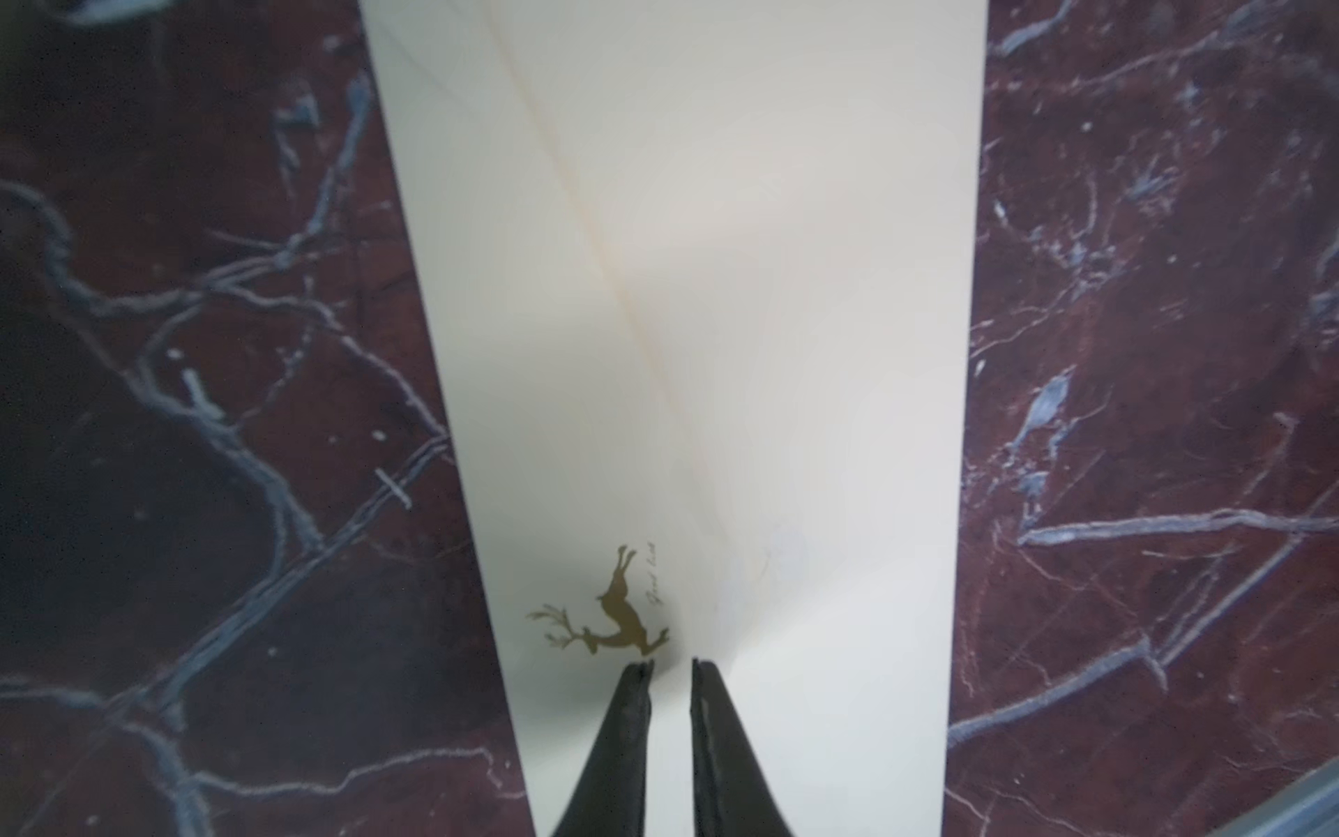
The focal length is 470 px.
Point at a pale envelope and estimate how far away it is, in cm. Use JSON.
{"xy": [690, 178], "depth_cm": 8.7}
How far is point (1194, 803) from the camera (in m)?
0.153
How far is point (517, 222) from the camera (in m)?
0.084
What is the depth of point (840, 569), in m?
0.112
